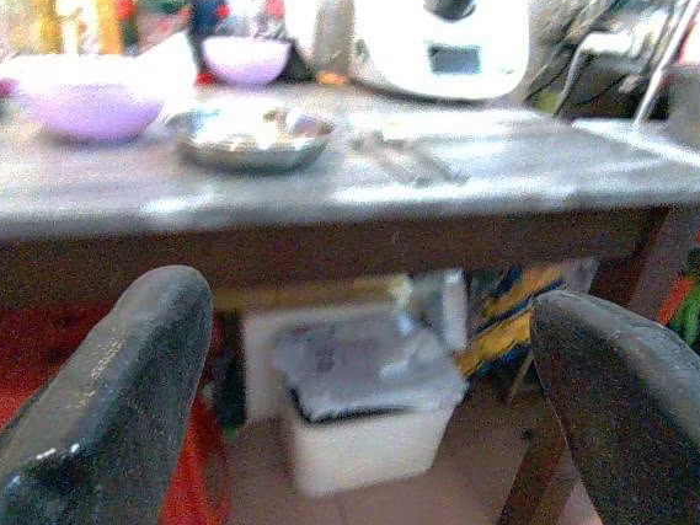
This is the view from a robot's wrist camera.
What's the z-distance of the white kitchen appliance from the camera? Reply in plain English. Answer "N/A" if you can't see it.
Somewhere near 32.4 in.
